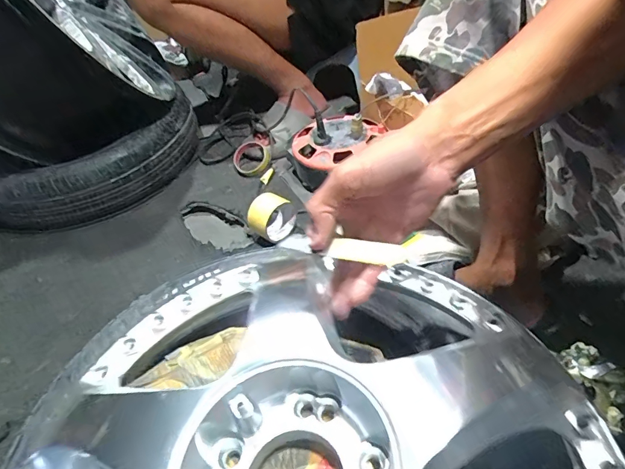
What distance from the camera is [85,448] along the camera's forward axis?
308 mm

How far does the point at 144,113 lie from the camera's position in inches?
37.15

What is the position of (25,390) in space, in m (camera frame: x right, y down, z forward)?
(-0.429, 0.234, 0.630)

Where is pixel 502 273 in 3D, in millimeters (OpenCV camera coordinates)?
(245, 50, 530)

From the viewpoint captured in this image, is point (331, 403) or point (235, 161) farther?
point (235, 161)

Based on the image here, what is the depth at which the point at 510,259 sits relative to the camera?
526 mm

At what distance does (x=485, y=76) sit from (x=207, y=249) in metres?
0.61

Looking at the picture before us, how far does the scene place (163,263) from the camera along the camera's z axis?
2.511 ft

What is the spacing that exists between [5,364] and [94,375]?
37.5cm

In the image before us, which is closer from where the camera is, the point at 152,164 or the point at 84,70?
the point at 84,70

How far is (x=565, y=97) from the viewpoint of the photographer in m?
0.32

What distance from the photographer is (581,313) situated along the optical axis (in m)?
0.60

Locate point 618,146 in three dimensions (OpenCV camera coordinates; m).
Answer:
(0.256, -0.074, 0.344)

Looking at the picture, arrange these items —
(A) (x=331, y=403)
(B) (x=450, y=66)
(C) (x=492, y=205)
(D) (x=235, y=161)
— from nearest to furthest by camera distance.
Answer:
(A) (x=331, y=403) < (B) (x=450, y=66) < (C) (x=492, y=205) < (D) (x=235, y=161)

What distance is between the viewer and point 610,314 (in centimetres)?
58.4

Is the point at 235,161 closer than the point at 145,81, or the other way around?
the point at 145,81

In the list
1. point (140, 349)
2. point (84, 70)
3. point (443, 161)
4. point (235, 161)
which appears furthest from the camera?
point (235, 161)

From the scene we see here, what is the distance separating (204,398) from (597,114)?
398 millimetres

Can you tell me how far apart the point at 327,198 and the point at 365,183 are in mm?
30

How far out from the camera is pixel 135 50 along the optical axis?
3.303 feet

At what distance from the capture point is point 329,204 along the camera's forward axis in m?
0.31

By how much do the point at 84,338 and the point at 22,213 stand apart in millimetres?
353

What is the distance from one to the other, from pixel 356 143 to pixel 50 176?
61.2cm
